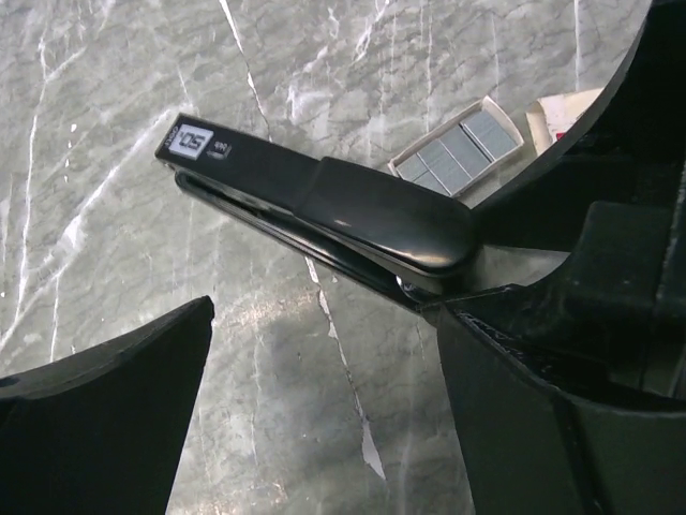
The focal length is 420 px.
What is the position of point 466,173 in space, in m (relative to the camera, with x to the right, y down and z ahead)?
(0.059, -0.041, 0.196)

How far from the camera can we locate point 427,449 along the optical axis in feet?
0.599

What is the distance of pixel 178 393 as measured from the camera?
120 mm

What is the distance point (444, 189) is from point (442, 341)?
0.263 ft

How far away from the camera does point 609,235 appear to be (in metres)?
0.069

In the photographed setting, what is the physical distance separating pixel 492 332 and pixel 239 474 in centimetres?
13.8

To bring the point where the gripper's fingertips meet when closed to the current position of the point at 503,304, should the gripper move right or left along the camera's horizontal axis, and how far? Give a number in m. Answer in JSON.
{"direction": "right", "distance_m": 0.052}

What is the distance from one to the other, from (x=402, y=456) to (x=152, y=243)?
0.157m

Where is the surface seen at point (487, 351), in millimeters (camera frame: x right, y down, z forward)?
(35, 22, 100)

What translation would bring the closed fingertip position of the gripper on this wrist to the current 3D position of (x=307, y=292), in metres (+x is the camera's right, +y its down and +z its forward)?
(-0.010, -0.002, 0.051)

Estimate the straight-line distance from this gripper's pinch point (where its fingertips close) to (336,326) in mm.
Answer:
49

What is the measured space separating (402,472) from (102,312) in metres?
0.162

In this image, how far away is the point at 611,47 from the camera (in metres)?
0.210

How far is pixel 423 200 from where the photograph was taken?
0.135 metres

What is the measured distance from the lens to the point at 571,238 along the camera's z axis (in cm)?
16.1

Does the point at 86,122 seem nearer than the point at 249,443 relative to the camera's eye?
No

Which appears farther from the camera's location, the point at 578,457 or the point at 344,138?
the point at 344,138

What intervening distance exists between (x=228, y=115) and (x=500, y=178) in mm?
142

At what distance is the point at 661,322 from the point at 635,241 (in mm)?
13

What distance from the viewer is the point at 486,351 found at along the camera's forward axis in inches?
3.97

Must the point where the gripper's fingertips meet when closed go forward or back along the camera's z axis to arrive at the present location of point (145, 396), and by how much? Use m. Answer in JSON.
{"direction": "back", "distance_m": 0.050}

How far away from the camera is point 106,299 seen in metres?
0.208

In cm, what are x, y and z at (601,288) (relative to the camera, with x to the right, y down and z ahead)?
(4.1, 0.4, 6.6)

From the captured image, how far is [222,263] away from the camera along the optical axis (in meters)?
0.206

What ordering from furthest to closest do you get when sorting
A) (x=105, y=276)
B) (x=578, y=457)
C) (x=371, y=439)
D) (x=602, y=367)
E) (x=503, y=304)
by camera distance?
(x=105, y=276) > (x=371, y=439) > (x=503, y=304) > (x=602, y=367) > (x=578, y=457)

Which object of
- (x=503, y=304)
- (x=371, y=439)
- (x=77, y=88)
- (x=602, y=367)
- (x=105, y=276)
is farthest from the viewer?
(x=77, y=88)

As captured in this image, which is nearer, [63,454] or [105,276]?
[63,454]
